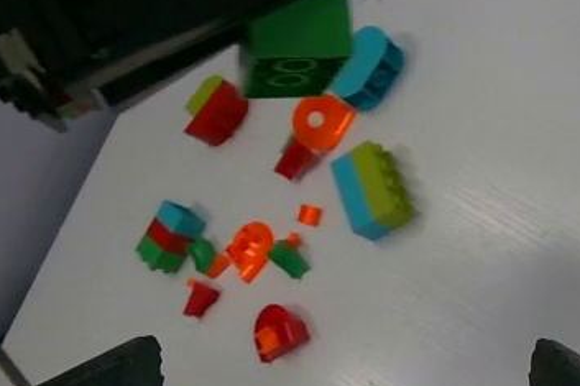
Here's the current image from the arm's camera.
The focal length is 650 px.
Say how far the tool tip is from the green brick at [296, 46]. About 9.9cm
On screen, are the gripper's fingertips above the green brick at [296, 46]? No
